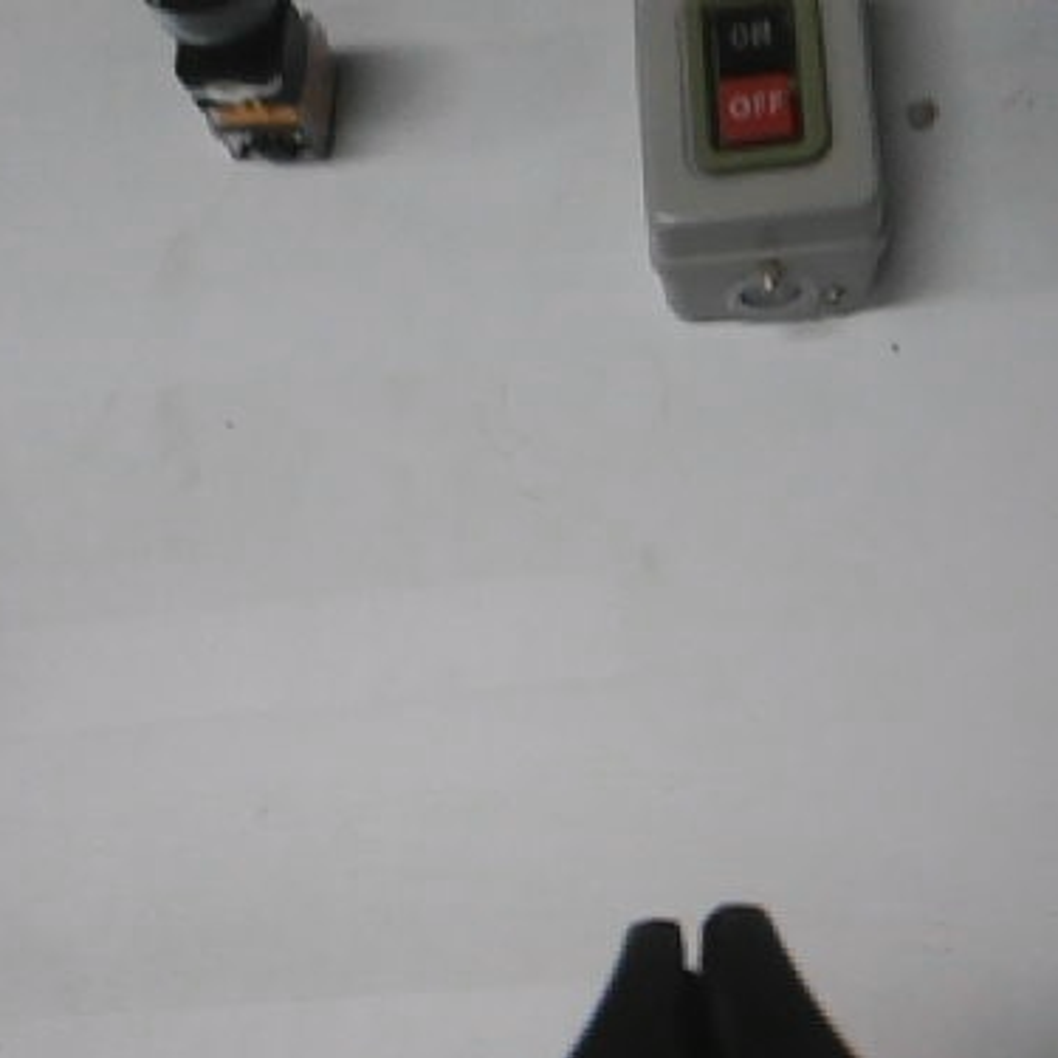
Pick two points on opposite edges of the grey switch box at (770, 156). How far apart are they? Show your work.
True size: about 5.6 cm
Endpoints: (643, 164), (877, 150)
Apparent size = sqrt((877 - 643)^2 + (164 - 150)^2) = 234 px
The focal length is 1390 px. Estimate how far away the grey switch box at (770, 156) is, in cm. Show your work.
Depth = focal length * true size / apparent size = 1390 * 5.6 / 234 = 33.3 cm
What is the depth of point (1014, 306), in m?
0.369
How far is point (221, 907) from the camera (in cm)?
34.2
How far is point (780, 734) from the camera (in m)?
0.342
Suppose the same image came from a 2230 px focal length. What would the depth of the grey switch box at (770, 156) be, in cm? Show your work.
Depth = focal length * true size / apparent size = 2230 * 5.6 / 234 = 53.4 cm
